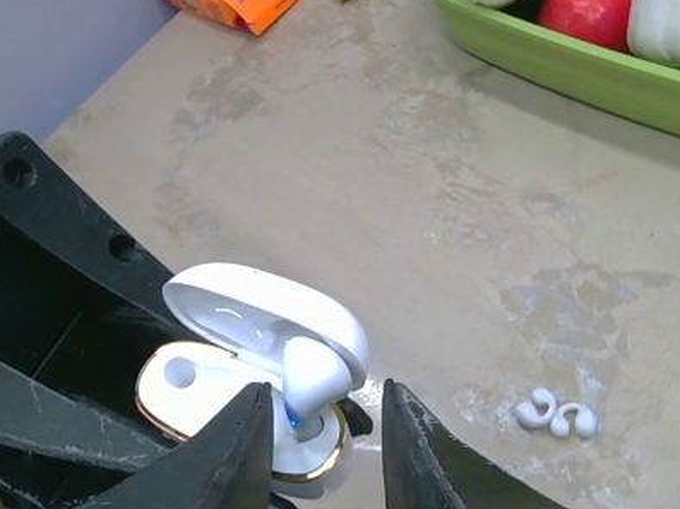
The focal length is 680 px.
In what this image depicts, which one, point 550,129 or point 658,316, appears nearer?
point 658,316

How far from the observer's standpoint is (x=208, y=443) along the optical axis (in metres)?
0.102

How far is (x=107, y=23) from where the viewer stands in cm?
74.5

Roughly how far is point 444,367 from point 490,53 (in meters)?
0.277

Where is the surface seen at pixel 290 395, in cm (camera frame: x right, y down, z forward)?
(-1.1, 3.0, 14.4)

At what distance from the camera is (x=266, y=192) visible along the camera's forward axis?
59.1cm

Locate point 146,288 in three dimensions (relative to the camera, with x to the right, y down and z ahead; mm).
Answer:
(-52, 9, 178)

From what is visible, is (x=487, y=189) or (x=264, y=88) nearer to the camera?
(x=487, y=189)

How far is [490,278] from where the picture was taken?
495 mm

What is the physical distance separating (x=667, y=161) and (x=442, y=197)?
16.8 cm

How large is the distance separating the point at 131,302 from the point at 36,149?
47mm

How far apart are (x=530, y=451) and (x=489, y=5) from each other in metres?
0.329

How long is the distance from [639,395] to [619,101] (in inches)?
8.91

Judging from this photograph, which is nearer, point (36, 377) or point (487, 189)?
point (36, 377)

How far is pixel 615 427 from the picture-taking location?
1.371 ft

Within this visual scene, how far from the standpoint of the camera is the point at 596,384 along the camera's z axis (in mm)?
435

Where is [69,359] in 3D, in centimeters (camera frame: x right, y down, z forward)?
(-7.8, 3.0, 19.2)

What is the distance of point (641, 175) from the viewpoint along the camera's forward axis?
511mm

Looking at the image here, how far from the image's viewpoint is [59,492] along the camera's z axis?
177 millimetres

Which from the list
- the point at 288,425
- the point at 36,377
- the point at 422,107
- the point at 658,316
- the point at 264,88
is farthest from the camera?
the point at 264,88

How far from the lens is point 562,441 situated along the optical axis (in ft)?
1.379

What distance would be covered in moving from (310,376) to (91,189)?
561 millimetres

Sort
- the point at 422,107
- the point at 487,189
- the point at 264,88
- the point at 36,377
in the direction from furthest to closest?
1. the point at 264,88
2. the point at 422,107
3. the point at 487,189
4. the point at 36,377
